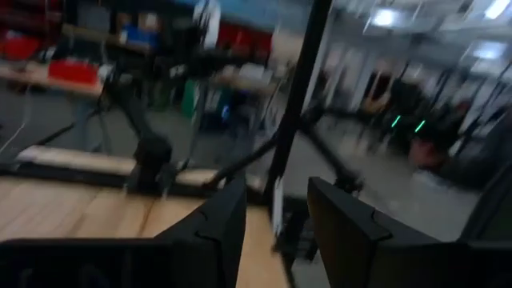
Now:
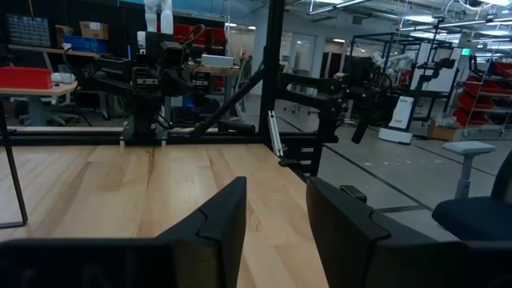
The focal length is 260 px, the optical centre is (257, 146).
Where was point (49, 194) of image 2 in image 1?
hidden
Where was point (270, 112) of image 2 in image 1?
[278, 180]
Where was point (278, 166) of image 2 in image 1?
[268, 254]
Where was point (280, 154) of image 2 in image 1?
[277, 231]
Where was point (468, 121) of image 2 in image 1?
out of view
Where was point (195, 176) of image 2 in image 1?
hidden
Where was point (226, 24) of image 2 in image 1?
[275, 33]
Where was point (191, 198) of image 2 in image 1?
out of view
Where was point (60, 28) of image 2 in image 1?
[120, 18]
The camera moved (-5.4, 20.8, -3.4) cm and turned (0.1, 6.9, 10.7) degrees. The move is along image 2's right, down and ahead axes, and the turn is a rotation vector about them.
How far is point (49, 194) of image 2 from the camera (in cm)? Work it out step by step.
Same point in image 1: hidden, so can't triangulate
Depth ≈ 44.8 cm
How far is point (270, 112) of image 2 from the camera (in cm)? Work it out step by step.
Same point in image 1: (278, 180)
Lens distortion: small
With the camera's turn undone = (278, 180) rotated by (-0.1, -6.9, -10.7) degrees = (253, 179)
Shift in y = 179 - 112 = 67 px
Pixels from centre = 179 - 146 = 33 px
Depth = (focal length × move down - pixels from centre × move ahead) / shift = (260 × 20.8 - 33 × (-3.4)) / 67 = (5408 - (-112.2)) / 67 = 5520.2 / 67 = 82.4 cm
